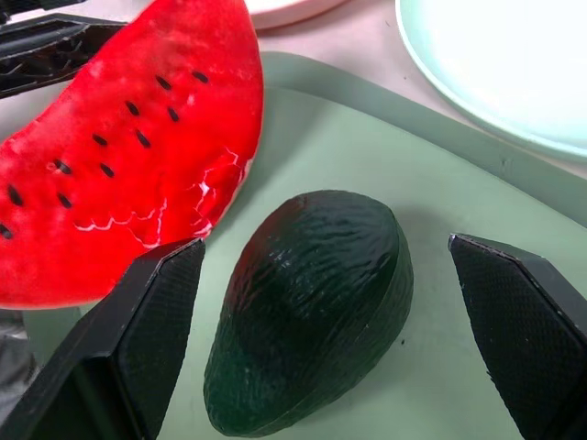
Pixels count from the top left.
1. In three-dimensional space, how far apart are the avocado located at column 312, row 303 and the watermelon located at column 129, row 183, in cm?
8.6
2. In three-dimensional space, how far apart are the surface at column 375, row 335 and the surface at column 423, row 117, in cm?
10.4
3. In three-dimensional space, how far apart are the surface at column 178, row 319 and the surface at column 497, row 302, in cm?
7.1
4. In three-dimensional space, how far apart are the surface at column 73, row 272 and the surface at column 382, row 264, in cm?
11.3
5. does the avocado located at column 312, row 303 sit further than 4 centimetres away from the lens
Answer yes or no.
Yes
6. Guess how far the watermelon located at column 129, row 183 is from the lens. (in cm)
13.5
